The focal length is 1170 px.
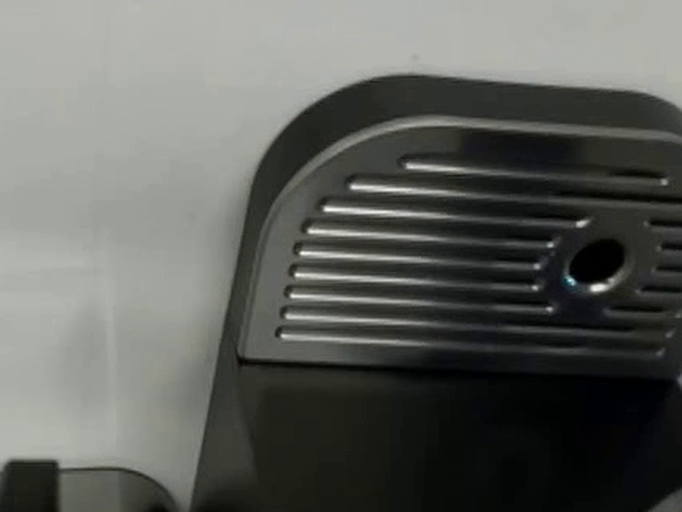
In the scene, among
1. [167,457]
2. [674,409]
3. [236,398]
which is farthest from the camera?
[167,457]

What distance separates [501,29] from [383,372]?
0.481 ft

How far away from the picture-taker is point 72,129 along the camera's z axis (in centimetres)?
46.8

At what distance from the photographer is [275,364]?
0.500 metres

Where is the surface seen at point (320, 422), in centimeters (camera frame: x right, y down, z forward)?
(-0.9, 6.8, 47.6)

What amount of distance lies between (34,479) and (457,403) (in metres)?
0.373

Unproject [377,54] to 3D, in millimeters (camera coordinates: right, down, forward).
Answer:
(12, -78, 477)

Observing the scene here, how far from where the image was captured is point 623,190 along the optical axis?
0.478 meters

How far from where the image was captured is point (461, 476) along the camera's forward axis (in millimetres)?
466

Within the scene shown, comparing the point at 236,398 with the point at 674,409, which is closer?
the point at 236,398

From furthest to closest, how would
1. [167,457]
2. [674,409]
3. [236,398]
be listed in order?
[167,457]
[674,409]
[236,398]

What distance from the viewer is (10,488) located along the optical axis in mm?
138

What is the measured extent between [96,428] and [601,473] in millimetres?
237

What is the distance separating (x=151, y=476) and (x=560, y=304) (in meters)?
0.223

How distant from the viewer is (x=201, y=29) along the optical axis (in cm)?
45.6

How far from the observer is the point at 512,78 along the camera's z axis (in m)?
0.494

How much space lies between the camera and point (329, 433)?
1.547 ft

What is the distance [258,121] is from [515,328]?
140 millimetres

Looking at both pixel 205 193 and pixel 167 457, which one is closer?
pixel 205 193

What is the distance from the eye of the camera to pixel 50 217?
0.490 m

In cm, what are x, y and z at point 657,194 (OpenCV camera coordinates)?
(11.9, -2.2, 48.2)

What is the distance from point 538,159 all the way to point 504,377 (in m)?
0.109
